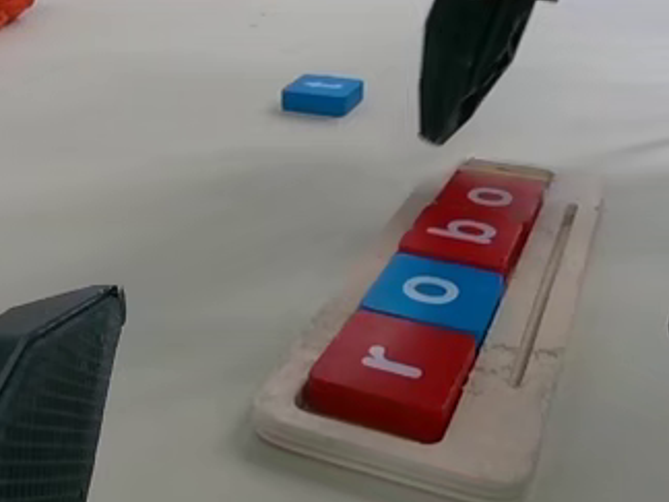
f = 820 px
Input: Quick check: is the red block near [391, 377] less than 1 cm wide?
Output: No.
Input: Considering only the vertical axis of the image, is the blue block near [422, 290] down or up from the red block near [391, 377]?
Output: up
